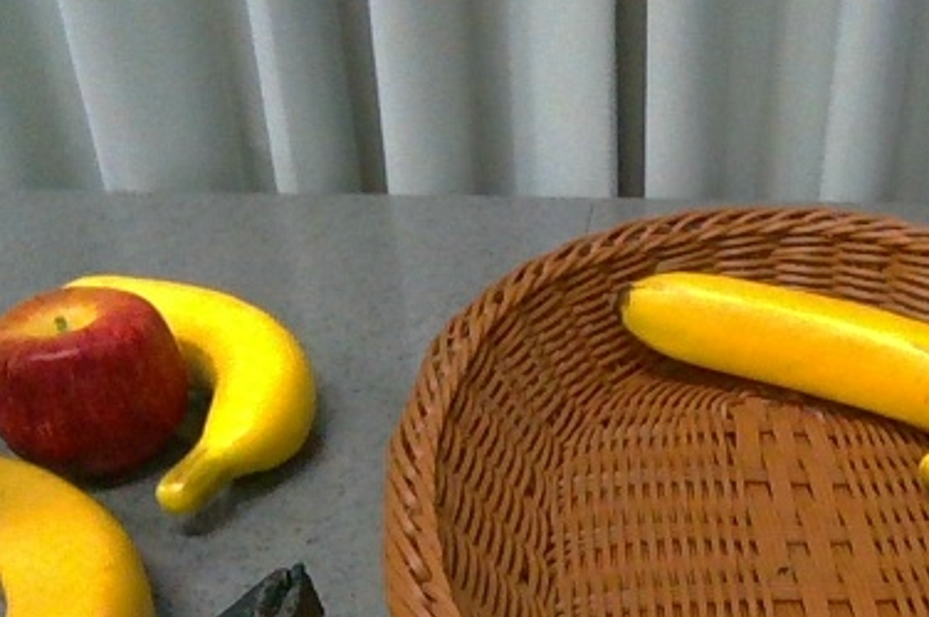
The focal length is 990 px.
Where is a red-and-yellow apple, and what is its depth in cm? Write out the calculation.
Position in the image: (82, 366)
Opposite edges: (85, 287), (85, 475)
Apparent span = 475 - 287 = 188 px
True span ≈ 7.1 cm
Distance = focal length · true span / apparent span = 990 · 7.1 / 188 = 37.4 cm
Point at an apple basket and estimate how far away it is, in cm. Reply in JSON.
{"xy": [688, 593], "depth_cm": 31.0}
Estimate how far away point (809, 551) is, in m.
0.326
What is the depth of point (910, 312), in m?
0.418
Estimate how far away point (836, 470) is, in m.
0.365
